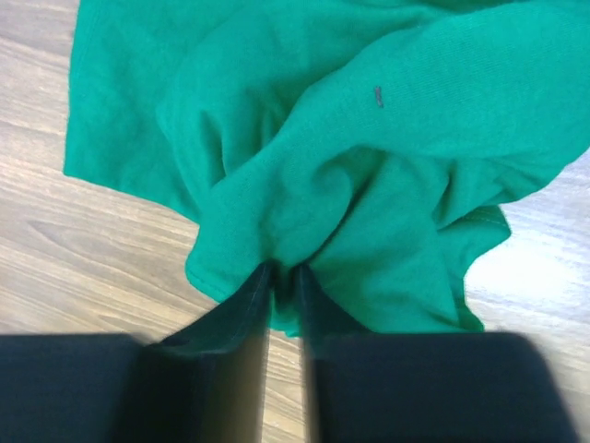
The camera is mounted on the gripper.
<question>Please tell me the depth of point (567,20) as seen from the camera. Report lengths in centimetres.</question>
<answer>9.7 centimetres.</answer>
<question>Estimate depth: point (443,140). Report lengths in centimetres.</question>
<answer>11.2 centimetres.</answer>
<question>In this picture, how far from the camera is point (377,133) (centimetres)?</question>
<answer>11.3 centimetres.</answer>
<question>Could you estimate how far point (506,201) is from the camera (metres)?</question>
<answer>0.158 metres.</answer>
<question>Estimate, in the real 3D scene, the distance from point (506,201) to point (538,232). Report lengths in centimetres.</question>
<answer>4.1 centimetres.</answer>
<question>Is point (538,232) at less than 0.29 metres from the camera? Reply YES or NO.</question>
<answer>YES.</answer>
